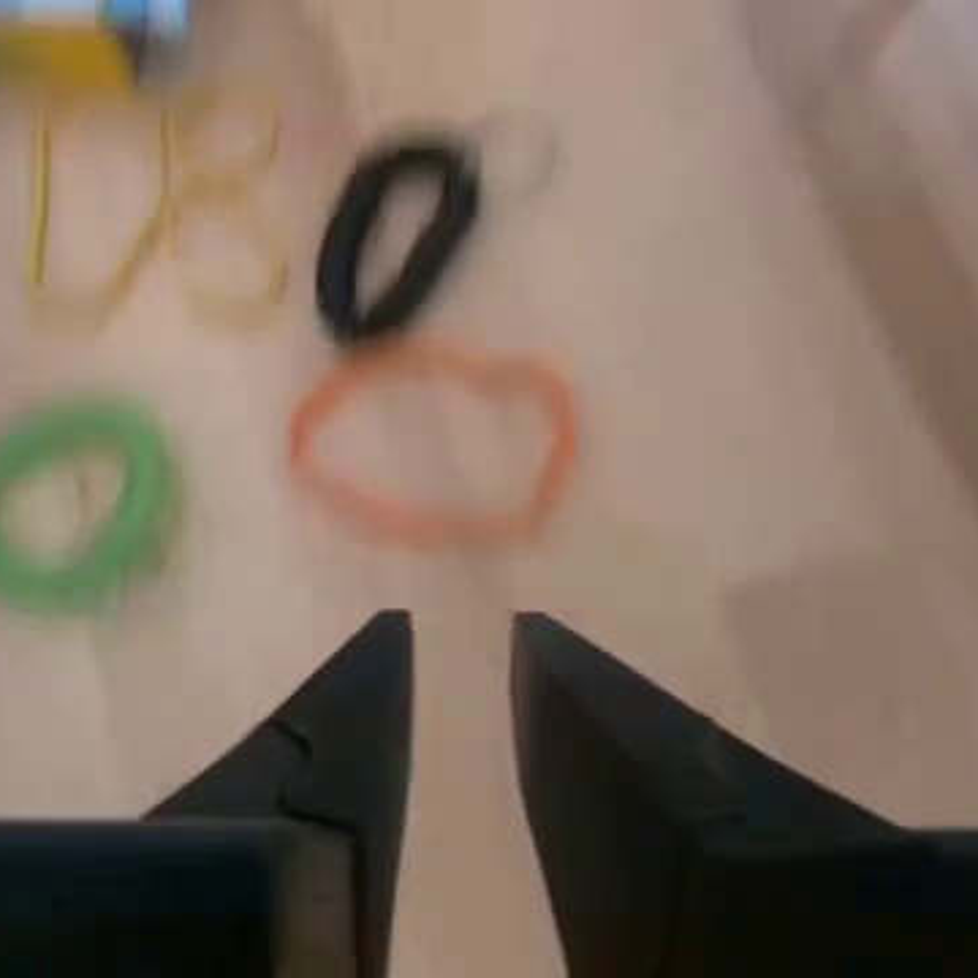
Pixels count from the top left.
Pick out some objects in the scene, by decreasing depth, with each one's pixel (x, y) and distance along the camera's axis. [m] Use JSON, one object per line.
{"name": "yellow rubber band", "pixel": [186, 194], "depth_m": 0.226}
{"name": "black hair tie", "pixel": [349, 229], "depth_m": 0.217}
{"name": "orange rubber band", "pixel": [493, 376], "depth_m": 0.213}

